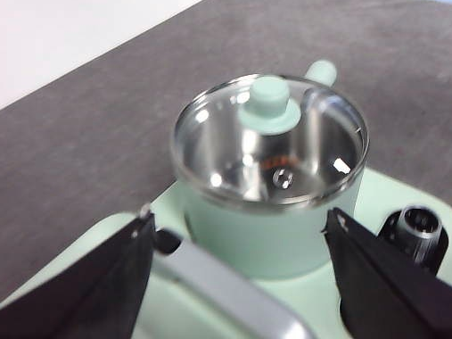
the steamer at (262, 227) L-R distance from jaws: right 1.3 centimetres
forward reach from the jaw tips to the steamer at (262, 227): 13.5 centimetres
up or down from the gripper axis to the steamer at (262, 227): down
